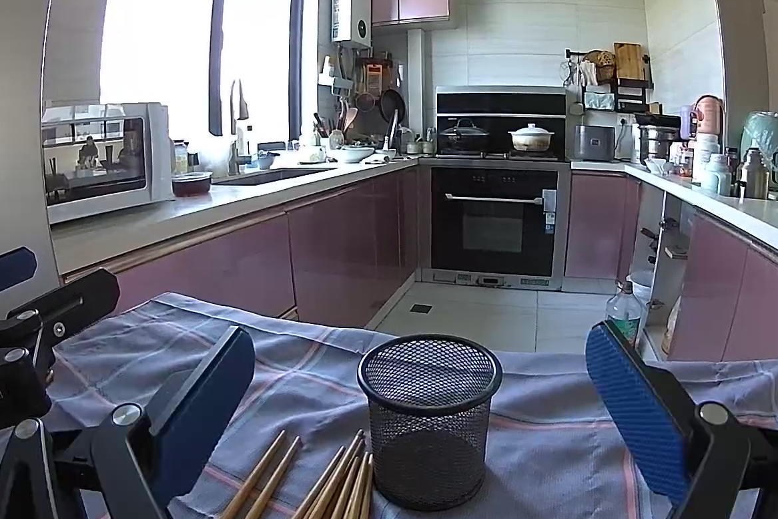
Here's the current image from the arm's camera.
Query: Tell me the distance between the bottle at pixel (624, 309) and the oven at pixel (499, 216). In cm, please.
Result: 99.3 centimetres.
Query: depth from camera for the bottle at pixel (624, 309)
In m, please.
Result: 1.594 metres.
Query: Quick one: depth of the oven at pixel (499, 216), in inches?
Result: 94.4 inches.
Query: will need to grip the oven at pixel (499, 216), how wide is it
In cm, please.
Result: 82.4 centimetres.
